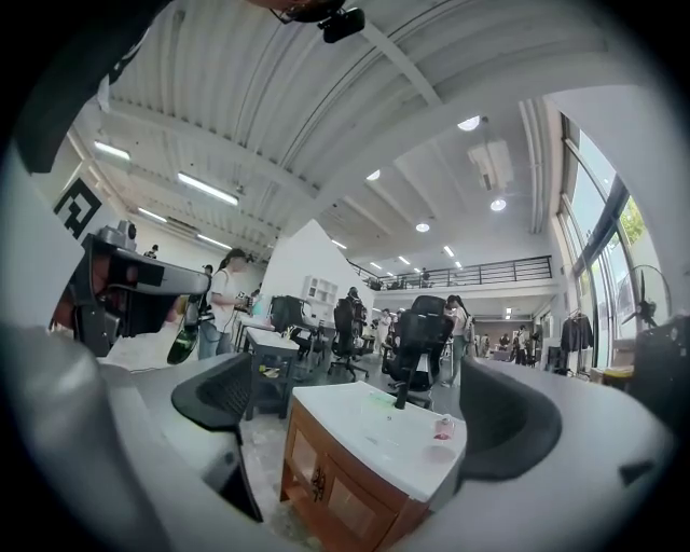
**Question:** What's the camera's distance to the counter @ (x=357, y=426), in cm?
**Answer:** 45 cm

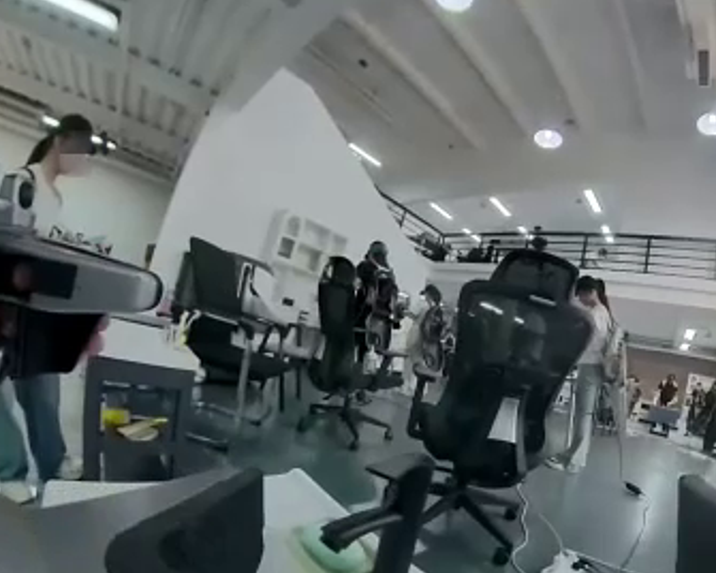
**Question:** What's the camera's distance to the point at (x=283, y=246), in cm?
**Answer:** 435 cm

